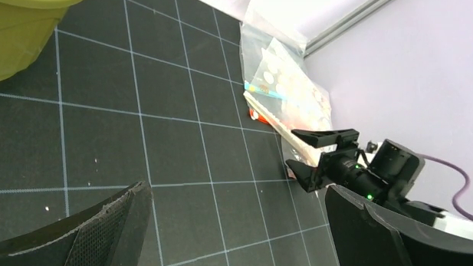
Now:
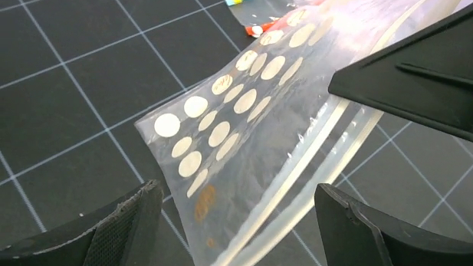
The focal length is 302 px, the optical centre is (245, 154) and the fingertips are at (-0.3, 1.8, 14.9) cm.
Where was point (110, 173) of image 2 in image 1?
[129, 144]
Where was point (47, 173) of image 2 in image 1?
[85, 116]
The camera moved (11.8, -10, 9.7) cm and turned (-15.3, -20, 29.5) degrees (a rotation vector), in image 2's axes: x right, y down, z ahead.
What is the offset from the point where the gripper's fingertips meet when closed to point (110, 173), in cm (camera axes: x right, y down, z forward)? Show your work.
In image 1: (129, 144)
Lens distortion: small
Corrected for the turn = (129, 144) rotated by (15.3, 20, -29.5) degrees = (224, 98)
Parallax in x = 224 − 110 = 114 px
Pixels from centre = 224 − 245 = -21 px
Depth = (focal length × move right − pixels from centre × move ahead) ÷ parallax = (302 × 11.8 − (-21) × 9.7) ÷ 114 = (3563.6 − (-203.7)) ÷ 114 = 3767.3 ÷ 114 = 33.0 cm
Right of the camera = (x − centre x) × depth ÷ focal length = (110 − 245) × 33.0 ÷ 302 = -14.8 cm
Down from the camera = (y − centre y) × depth ÷ focal length = (173 − 154) × 33.0 ÷ 302 = 2.1 cm
From the fingertips = (right, down, depth) − fingertips = (-14.8, 2.1, 33.0) − (-0.3, 1.8, 14.9) = (-14.5, 0.3, 18.1) cm
Would the fingertips close on that exact spot? no
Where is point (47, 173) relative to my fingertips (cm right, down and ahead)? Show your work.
In image 1: (85, 116)
Lens distortion: small
Corrected for the turn = (85, 116) rotated by (15.3, 20, -29.5) degrees = (179, 96)
Parallax in x = 179 − 47 = 132 px
Pixels from centre = 179 − 245 = -66 px
Depth = (focal length × move right − pixels from centre × move ahead) ÷ parallax = (302 × 11.8 − (-66) × 9.7) ÷ 132 = (3563.6 − (-640.2)) ÷ 132 = 4203.8 ÷ 132 = 31.8 cm
Right of the camera ≈ -21.1 cm
Down from the camera ≈ 2.1 cm
From the fingertips = (right, down, depth) − fingertips = (-21.1, 2.1, 31.8) − (-0.3, 1.8, 14.9) = (-20.8, 0.3, 16.9) cm
Would the fingertips close on that exact spot? no
